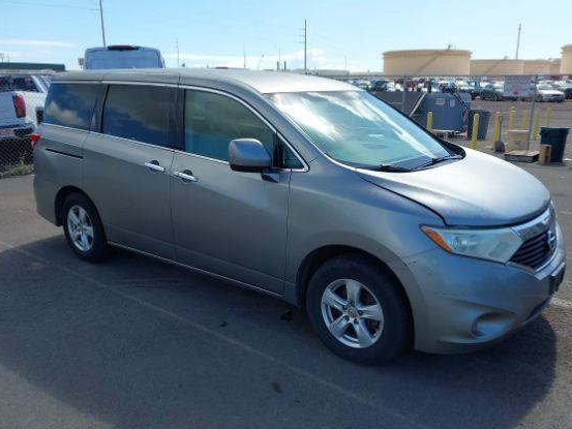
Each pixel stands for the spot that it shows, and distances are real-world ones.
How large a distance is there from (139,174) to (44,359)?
1.69 metres

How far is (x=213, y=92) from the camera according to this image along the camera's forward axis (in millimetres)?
4288

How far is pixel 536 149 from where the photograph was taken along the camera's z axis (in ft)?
47.2

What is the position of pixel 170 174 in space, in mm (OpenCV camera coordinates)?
(-938, -326, 4466)

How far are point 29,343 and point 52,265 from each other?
5.79ft

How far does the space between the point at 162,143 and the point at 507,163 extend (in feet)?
9.35

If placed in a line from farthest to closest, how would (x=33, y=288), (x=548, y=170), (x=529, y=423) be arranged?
(x=548, y=170) > (x=33, y=288) > (x=529, y=423)

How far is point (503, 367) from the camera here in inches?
141

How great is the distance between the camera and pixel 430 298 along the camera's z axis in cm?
319

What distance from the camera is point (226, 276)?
14.2 ft

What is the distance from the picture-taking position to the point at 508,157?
1256 centimetres

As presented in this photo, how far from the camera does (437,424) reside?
3.03 metres

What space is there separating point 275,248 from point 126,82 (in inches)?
90.3

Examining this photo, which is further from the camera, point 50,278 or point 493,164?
point 50,278

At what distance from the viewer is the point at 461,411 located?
3140 mm

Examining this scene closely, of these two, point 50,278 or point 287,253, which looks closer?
point 287,253

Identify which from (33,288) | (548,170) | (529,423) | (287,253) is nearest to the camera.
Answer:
(529,423)

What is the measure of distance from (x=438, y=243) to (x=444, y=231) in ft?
0.27

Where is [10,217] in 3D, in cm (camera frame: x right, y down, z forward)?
(-381, 4, 766)

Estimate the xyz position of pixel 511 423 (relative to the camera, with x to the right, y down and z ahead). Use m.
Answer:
(1.26, 1.17, 3.02)

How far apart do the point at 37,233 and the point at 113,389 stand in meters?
4.05

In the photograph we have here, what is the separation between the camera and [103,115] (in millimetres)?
5211

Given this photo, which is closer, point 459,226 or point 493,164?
point 459,226
